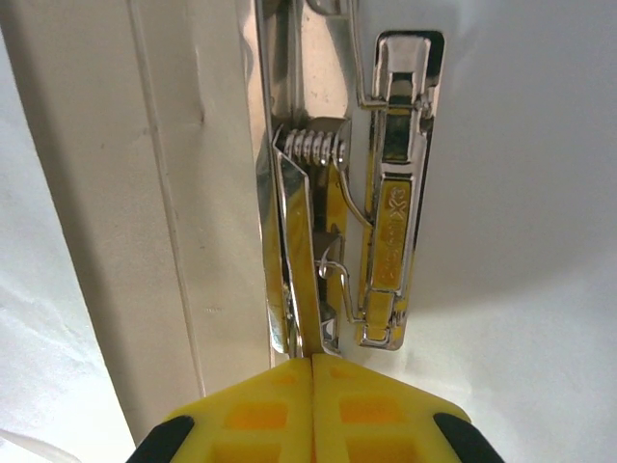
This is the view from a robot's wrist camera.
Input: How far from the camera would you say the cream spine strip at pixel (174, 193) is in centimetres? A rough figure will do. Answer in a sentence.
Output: The depth is 8 centimetres.
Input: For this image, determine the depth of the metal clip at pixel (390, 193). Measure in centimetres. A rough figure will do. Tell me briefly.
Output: About 7 centimetres.
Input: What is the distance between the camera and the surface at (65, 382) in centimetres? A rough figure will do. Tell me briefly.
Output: Maybe 11 centimetres.
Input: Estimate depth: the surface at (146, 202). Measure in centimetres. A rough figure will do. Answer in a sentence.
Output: It's roughly 8 centimetres from the lens.
